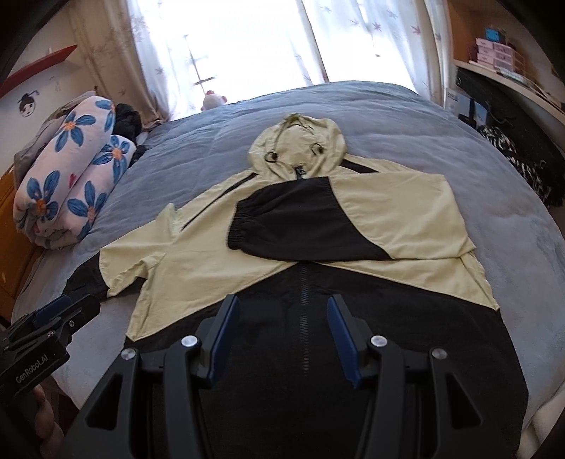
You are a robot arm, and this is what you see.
Am I right that point [149, 139] is closer to the camera than point [215, 246], or not?
Answer:
no
Tell me the distance between the camera and point [184, 69].
Answer:
Maybe 946 mm.
Which lies at the greater depth: point [311, 100] or point [159, 131]?
Answer:
It would be point [159, 131].
how far away is point [226, 107] from the camera in this shot
Answer:
The camera is 994 mm from point [226, 107].
What's the z-distance of point [334, 421] from the camera?
Answer:
142 mm.
